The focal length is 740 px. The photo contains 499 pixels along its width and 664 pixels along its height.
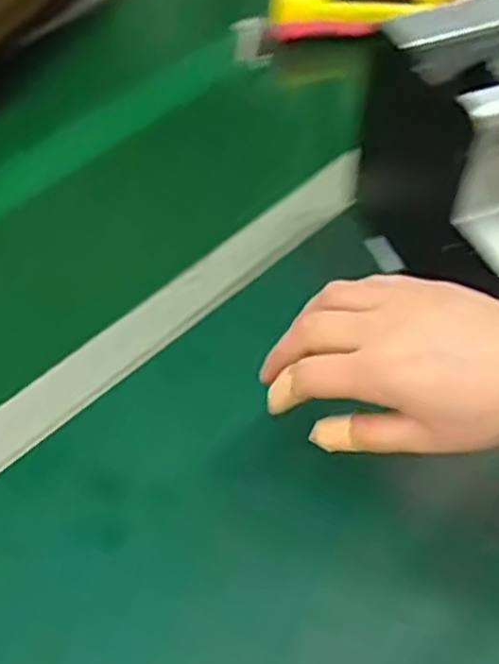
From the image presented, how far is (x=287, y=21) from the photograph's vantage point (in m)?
0.759

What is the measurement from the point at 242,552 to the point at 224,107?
51.2cm

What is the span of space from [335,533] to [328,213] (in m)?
0.259

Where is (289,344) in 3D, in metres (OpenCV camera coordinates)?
(0.020, 0.008, 0.393)

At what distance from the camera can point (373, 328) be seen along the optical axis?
364 mm

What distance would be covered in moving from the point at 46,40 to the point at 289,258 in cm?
46.6

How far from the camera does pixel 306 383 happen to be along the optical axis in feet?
1.212

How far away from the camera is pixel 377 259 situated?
56.4cm

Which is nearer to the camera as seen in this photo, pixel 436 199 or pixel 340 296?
pixel 340 296

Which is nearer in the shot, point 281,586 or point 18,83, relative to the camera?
point 281,586

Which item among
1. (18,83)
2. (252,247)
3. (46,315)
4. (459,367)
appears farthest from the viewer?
(18,83)

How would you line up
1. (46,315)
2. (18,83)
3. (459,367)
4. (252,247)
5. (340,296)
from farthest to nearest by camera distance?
(18,83), (46,315), (252,247), (340,296), (459,367)

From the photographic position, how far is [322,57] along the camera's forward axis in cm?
78.1

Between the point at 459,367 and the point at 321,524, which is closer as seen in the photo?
the point at 459,367

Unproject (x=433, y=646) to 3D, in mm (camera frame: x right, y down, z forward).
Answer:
(100, 173, 401)

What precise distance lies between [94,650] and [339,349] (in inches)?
8.53

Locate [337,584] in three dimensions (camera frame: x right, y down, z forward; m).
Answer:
(0.051, 0.147, 0.423)

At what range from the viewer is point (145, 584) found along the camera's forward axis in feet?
1.371

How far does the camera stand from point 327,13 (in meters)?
0.756

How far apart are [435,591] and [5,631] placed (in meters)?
0.244

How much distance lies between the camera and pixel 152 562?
424mm

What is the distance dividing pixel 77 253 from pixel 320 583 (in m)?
0.404

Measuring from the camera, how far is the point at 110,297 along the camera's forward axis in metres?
0.706
